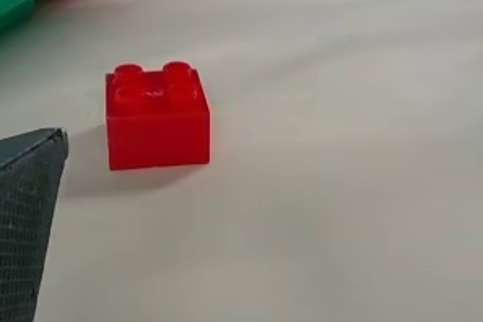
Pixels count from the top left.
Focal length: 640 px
Can I get the width of the red block at [156, 114]? Reply in plain English.
Close to 3.2 cm.
Estimate the distance from the camera to the red block at [156, 114]. Reply in plain English.
It's about 19.7 cm away.
